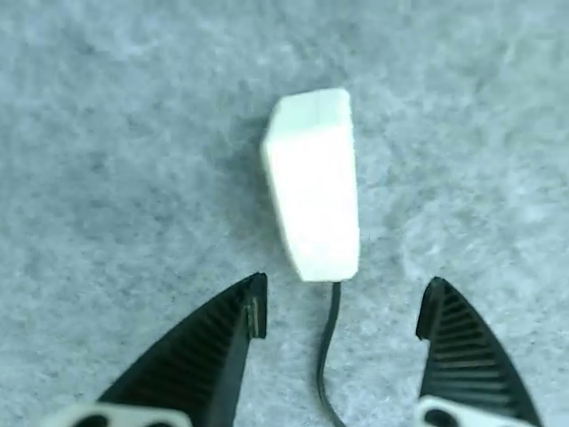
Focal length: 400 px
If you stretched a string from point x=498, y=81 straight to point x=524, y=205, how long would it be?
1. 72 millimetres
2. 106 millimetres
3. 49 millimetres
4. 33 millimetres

3. 49 millimetres

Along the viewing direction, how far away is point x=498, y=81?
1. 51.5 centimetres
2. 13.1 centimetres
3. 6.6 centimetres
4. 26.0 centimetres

2. 13.1 centimetres

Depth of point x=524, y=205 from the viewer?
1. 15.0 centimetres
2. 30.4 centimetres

1. 15.0 centimetres

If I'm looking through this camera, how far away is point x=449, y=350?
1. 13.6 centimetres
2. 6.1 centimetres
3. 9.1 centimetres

3. 9.1 centimetres

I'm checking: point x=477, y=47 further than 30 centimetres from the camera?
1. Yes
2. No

2. No

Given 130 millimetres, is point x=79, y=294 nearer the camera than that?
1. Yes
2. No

2. No

